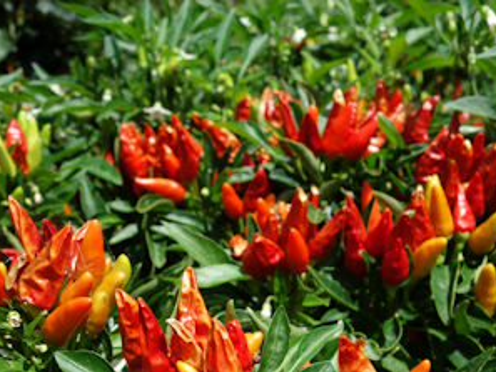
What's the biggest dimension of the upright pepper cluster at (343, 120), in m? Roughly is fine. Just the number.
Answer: 0.11
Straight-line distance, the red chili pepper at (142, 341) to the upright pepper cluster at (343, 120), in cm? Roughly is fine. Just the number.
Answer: 22
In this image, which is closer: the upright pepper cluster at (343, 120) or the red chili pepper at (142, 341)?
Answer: red chili pepper
